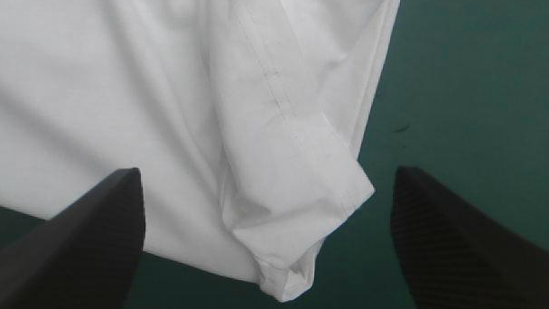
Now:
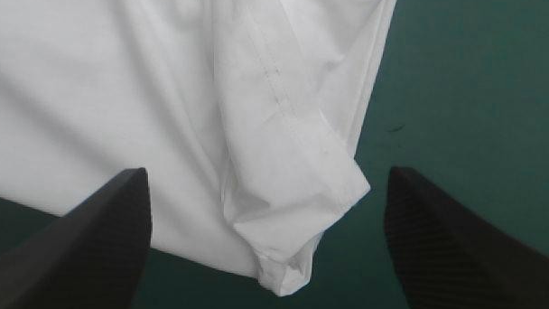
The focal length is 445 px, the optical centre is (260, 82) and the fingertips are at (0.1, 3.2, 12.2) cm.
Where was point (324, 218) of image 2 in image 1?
[327, 222]
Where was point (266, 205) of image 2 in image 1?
[267, 212]
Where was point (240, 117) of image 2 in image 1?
[238, 122]
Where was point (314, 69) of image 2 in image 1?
[315, 69]
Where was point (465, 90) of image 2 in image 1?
[473, 89]
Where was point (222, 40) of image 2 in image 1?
[218, 40]
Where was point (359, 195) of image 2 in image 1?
[364, 198]
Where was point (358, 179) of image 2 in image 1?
[362, 181]
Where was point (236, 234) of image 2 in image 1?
[236, 241]
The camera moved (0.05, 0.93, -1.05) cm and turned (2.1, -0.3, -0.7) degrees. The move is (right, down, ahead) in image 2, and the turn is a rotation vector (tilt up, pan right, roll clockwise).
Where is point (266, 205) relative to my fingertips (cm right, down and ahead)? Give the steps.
Same point in image 1: (267, 212)
Lens distortion: small
With the camera's turn undone = (267, 212) rotated by (-2.1, 0.3, 0.7) degrees = (268, 230)
Shift in y = 230 - 205 = 25 px
Pixels from centre = 230 - 82 = 148 px
Depth = (focal length * move down - pixels from centre * move ahead) / shift = (445 * 0.93 - 148 * (-1.05)) / 25 = (413.85 - (-155.4)) / 25 = 569.25 / 25 = 22.8 cm
Right of the camera = (x - centre x) * depth / focal length = (266 - 260) * 22.8 / 445 = 0.3 cm
Down from the camera = (y - centre y) * depth / focal length = (205 - 82) * 22.8 / 445 = 6.3 cm
From the fingertips = (right, down, depth) - fingertips = (0.3, 6.3, 22.8) - (0.1, 3.2, 12.2) = (0.2, 3.1, 10.6) cm
Would closing now pinch that exact spot? no
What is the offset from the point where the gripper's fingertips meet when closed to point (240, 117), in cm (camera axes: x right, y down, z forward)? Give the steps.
Same point in image 1: (238, 122)
Lens distortion: small
With the camera's turn undone = (238, 122) rotated by (-2.1, 0.3, 0.7) degrees = (240, 138)
Shift in y = 138 - 117 = 21 px
Pixels from centre = 138 - 82 = 56 px
Depth = (focal length * move down - pixels from centre * move ahead) / shift = (445 * 0.93 - 56 * (-1.05)) / 21 = (413.85 - (-58.8)) / 21 = 472.65 / 21 = 22.5 cm
Right of the camera = (x - centre x) * depth / focal length = (240 - 260) * 22.5 / 445 = -1.0 cm
Down from the camera = (y - centre y) * depth / focal length = (117 - 82) * 22.5 / 445 = 1.8 cm
From the fingertips = (right, down, depth) - fingertips = (-1.0, 1.8, 22.5) - (0.1, 3.2, 12.2) = (-1.1, -1.4, 10.3) cm
Would closing now pinch that exact spot? no
